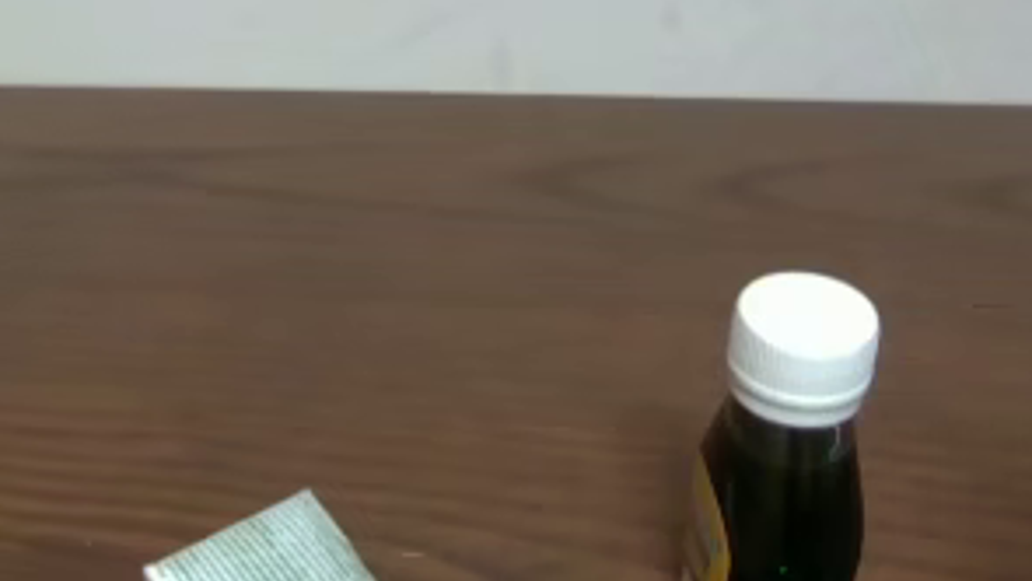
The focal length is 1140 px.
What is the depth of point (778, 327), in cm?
22.9
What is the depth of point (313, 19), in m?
0.60
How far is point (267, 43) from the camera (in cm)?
61.2
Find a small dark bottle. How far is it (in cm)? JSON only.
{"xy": [774, 512], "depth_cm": 24.3}
